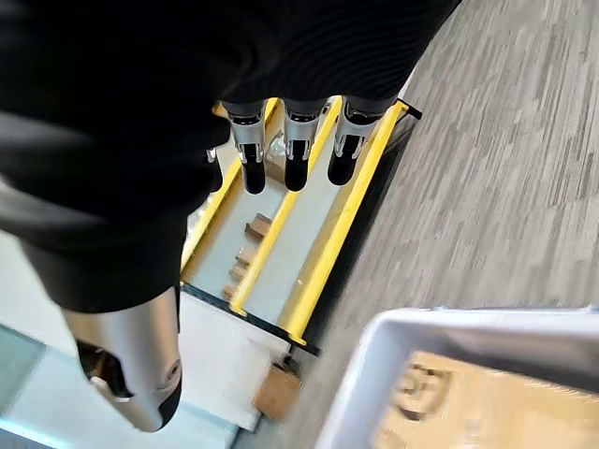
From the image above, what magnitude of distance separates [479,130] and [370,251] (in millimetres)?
584

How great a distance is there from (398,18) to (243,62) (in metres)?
0.04

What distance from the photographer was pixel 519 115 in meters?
0.88

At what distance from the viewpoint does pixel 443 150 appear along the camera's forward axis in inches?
44.43

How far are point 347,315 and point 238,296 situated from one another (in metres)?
0.50

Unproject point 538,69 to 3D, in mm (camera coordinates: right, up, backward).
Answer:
(763, 514, -880)

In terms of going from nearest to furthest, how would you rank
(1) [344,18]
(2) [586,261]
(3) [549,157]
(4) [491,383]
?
(1) [344,18], (4) [491,383], (2) [586,261], (3) [549,157]

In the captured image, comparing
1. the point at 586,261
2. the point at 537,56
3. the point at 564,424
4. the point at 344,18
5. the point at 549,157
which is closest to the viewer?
the point at 344,18

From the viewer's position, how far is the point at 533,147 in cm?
79.0

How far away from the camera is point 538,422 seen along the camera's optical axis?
9.60 inches

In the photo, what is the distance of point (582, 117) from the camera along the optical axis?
696 millimetres

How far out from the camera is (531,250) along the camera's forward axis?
683 millimetres

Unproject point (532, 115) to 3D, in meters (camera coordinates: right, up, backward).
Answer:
(0.701, 0.354, -0.836)

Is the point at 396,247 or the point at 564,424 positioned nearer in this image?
the point at 564,424

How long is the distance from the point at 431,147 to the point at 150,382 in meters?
1.35

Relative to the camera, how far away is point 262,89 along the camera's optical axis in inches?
3.06

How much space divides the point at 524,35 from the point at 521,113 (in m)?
0.37

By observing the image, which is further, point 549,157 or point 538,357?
point 549,157

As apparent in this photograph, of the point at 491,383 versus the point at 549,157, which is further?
the point at 549,157

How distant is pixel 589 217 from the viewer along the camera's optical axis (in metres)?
0.60

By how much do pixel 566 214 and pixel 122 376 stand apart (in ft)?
2.87

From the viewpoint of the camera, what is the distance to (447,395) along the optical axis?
0.34 m

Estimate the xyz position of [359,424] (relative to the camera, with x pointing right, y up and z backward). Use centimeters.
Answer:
(10.7, -26.6, -42.7)
